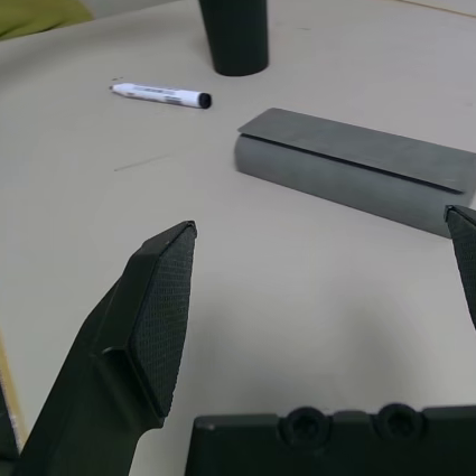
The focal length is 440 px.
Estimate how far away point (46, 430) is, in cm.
6.6
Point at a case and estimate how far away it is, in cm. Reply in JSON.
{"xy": [362, 169], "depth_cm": 24.5}
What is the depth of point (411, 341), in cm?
19.6
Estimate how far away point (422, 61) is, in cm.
46.5
